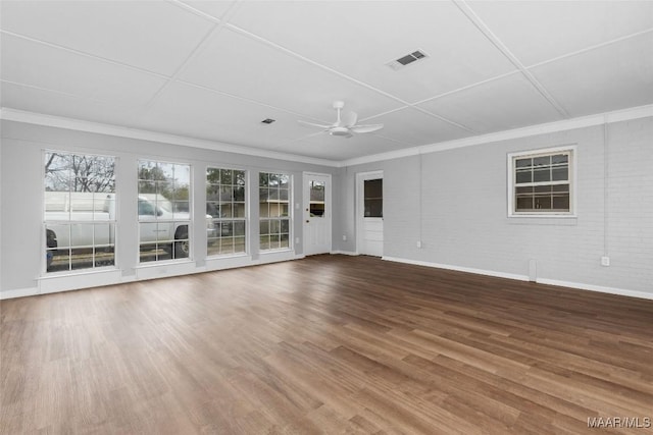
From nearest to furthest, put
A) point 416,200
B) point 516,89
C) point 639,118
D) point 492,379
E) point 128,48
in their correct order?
point 492,379 < point 128,48 < point 516,89 < point 639,118 < point 416,200

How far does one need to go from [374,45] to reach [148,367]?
326cm

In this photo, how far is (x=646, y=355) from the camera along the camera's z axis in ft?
8.24

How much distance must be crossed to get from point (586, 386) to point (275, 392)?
2.14 meters

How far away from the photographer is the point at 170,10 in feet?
7.13

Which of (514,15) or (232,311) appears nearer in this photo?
(514,15)

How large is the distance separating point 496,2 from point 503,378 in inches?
106

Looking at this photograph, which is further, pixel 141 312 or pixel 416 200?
pixel 416 200

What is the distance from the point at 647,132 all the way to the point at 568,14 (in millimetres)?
3316

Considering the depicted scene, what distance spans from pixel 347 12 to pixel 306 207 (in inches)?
233

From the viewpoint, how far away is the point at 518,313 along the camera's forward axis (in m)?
3.57

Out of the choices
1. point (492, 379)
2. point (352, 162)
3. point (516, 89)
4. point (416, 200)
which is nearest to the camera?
point (492, 379)

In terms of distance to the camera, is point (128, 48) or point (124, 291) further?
point (124, 291)

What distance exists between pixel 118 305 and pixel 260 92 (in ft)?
11.0

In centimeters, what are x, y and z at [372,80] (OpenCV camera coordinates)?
(51, -151, 330)

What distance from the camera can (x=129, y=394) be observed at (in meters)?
2.00

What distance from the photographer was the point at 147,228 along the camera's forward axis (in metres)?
5.49

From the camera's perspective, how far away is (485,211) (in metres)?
5.70

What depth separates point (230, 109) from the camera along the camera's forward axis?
13.8ft

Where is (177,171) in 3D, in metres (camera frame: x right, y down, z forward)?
(-2.95, -0.91, 5.89)

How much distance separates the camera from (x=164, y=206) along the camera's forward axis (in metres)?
5.71

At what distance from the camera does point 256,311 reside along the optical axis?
12.0 feet

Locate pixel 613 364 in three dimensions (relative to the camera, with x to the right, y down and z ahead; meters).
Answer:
(2.28, 1.17, 2.37)
